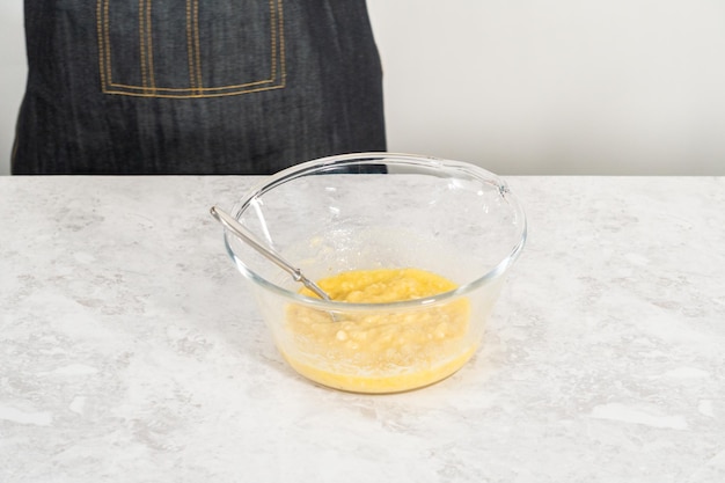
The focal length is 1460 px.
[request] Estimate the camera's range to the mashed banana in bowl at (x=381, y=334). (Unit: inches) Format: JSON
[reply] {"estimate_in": 42}
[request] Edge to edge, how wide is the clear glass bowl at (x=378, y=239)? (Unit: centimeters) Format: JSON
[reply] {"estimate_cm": 23}
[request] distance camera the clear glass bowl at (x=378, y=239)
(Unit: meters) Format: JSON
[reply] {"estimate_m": 1.24}
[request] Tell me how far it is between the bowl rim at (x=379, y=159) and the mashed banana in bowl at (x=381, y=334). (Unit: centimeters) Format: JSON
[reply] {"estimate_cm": 23}
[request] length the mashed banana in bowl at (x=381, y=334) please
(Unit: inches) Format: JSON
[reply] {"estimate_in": 5}
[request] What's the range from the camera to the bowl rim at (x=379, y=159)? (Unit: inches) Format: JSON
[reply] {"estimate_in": 50}
